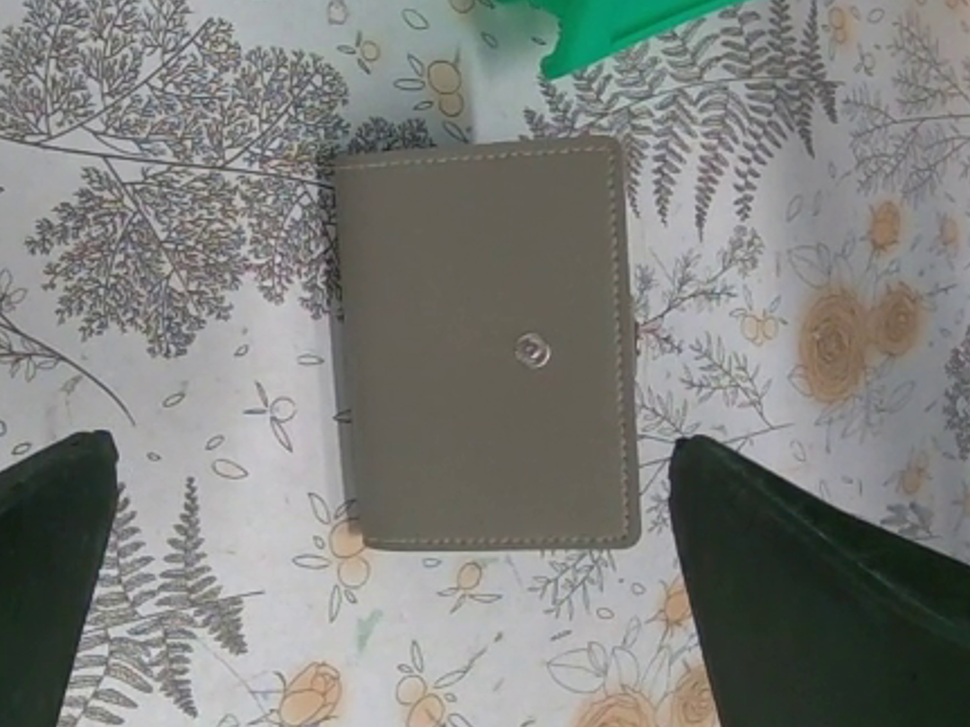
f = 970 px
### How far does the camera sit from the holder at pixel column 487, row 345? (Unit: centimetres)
24.7 centimetres

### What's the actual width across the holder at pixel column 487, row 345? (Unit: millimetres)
77 millimetres

